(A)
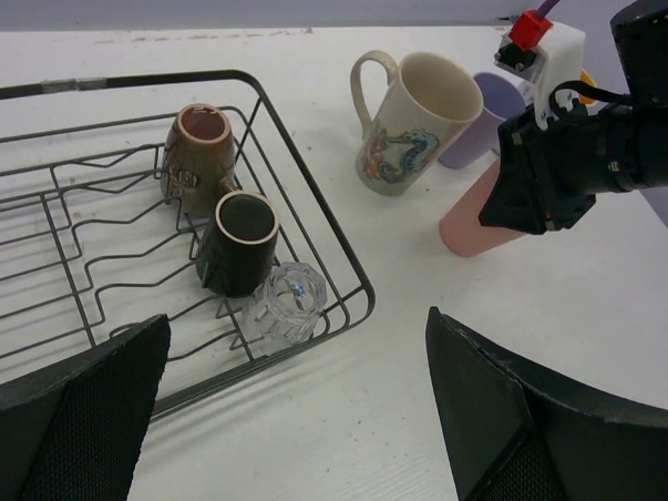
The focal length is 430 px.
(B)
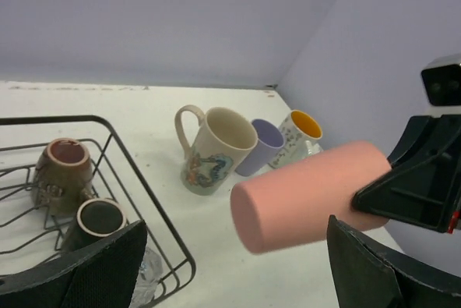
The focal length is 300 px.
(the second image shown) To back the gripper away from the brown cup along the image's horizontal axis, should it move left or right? right
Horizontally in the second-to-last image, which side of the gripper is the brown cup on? left
